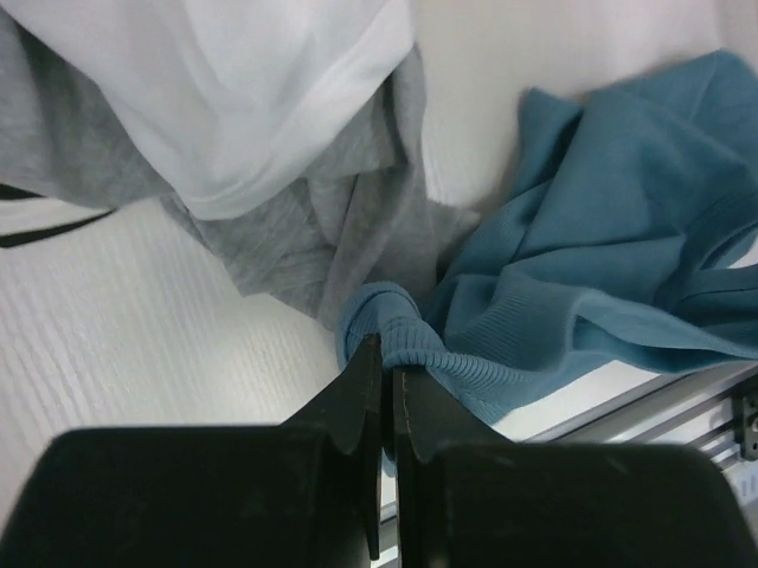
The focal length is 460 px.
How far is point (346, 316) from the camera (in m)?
0.175
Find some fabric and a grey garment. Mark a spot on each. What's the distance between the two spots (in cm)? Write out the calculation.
Fabric: at (620, 231), depth ≈ 24.8 cm
Grey garment: at (353, 224), depth ≈ 21.4 cm
Gap across the image ≈ 14.1 cm
Depth gap = 24.8 - 21.4 = 3.4 cm
Total distance = √(gap across the image² + depth gap²) = √(14.1² + 3.4²) = 14.5 cm
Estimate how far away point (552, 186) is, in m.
0.242
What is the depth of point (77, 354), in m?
0.211
